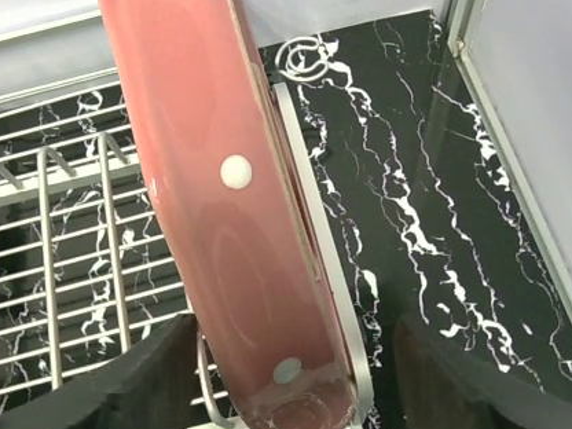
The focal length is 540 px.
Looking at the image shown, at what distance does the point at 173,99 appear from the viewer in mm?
106

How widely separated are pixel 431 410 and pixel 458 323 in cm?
34.7

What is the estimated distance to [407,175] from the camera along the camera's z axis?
0.51 m

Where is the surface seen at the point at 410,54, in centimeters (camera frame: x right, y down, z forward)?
(12.9, -16.5, 56.7)

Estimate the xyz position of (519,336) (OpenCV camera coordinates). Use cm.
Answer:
(19.2, 10.0, 42.9)

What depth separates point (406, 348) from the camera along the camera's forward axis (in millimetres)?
140

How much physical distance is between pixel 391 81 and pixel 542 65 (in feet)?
0.48

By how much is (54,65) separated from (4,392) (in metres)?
0.31

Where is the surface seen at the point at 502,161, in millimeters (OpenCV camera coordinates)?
(203, -49, 503)

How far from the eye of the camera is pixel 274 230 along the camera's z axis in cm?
11.0

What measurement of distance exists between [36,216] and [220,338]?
0.46 metres

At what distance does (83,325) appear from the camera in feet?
1.54

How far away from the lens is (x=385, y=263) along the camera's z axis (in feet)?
1.53

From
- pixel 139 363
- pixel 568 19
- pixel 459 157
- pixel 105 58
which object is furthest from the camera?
pixel 105 58

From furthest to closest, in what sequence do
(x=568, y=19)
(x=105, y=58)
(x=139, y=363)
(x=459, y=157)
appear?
(x=105, y=58) → (x=459, y=157) → (x=568, y=19) → (x=139, y=363)

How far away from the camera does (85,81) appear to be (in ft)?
1.87

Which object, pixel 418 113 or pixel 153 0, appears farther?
pixel 418 113

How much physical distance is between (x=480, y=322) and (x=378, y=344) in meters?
0.09

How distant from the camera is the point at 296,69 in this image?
0.57 m

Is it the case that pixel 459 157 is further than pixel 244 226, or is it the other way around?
pixel 459 157

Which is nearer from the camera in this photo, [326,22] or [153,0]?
[153,0]

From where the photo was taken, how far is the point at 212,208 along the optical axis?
0.344 ft

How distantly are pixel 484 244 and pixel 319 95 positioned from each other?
21.9 cm
